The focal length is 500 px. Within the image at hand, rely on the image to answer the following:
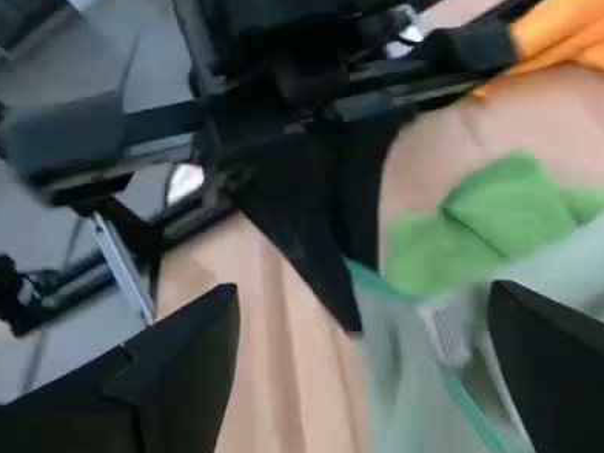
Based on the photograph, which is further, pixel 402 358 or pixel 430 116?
pixel 430 116

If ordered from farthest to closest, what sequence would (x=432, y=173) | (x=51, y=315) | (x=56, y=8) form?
(x=56, y=8)
(x=51, y=315)
(x=432, y=173)

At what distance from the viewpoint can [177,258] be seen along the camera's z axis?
66.2 cm

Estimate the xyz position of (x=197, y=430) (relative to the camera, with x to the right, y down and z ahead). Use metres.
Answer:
(-0.017, 0.033, 0.081)

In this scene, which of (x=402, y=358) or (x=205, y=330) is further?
(x=402, y=358)

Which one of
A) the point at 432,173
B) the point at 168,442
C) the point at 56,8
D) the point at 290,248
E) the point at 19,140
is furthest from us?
the point at 56,8

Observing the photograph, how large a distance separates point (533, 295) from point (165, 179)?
73.5 centimetres

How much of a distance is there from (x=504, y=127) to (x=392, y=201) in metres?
0.13

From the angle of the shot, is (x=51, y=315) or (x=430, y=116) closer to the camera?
(x=430, y=116)

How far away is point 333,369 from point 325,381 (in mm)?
12

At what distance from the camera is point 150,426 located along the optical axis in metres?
0.06

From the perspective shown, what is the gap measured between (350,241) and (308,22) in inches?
3.03

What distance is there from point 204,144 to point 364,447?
295 mm

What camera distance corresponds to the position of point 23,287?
2.429 feet

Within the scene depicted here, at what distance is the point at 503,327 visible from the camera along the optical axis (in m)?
0.10

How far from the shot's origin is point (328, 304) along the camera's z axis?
0.18 m

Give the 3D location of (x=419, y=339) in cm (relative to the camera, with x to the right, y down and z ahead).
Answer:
(4.3, 4.1, 18.0)

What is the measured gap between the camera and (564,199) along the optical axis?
384mm

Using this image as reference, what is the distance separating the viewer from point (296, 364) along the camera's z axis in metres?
0.45

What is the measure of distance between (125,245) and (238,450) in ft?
1.05

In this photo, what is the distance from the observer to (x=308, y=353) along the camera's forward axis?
0.45 m

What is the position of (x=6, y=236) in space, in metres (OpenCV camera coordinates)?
(-1.897, 0.063, 3.231)

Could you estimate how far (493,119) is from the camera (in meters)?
0.49
